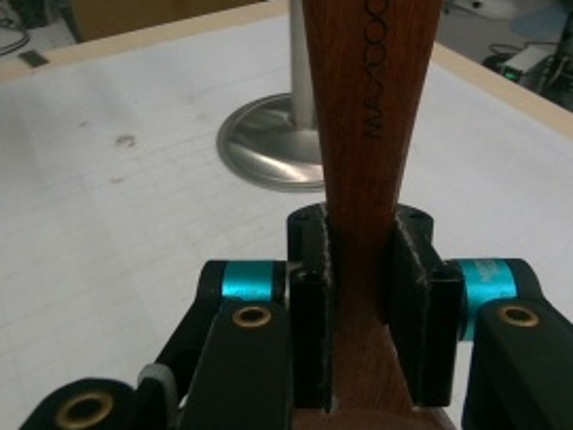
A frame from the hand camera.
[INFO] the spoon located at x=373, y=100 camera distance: 75 mm.
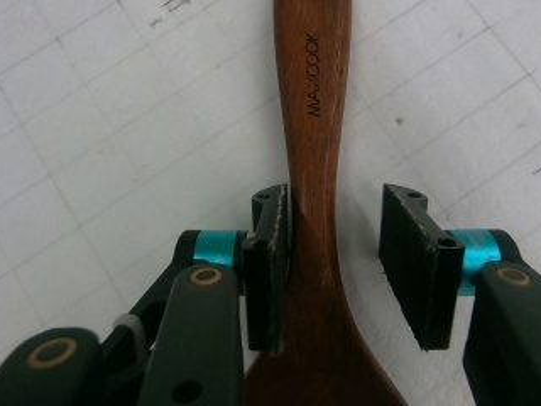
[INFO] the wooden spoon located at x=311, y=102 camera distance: 89 mm.
